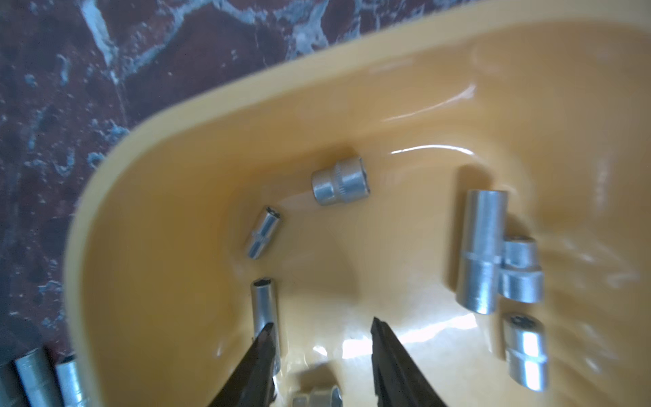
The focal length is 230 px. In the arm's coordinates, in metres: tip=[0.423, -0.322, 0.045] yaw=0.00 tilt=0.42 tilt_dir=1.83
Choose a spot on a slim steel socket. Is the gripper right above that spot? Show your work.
Slim steel socket: at (482, 239)
Spot straight below the gripper: (330, 305)
Error right in the picture ≈ 0.064 m
Error up in the picture ≈ 0.036 m
Picture right, in the arm's axes = (cos(yaw), sin(yaw)) = (cos(0.00), sin(0.00)) = (1.000, 0.000)
Picture up, in the arm's axes = (-sin(yaw), cos(yaw)) = (0.000, 1.000)
Move = error right * picture right + error up * picture up = 0.064 * (1.000, 0.000) + 0.036 * (0.000, 1.000) = (0.064, 0.036) m
New position = tip + move = (0.423, -0.322) + (0.064, 0.036) = (0.487, -0.286) m
Length of the move = sqrt(0.064^2 + 0.036^2) = 0.073 m
Lined up (within 0.02 m)? 0.073 >= 0.02, so no
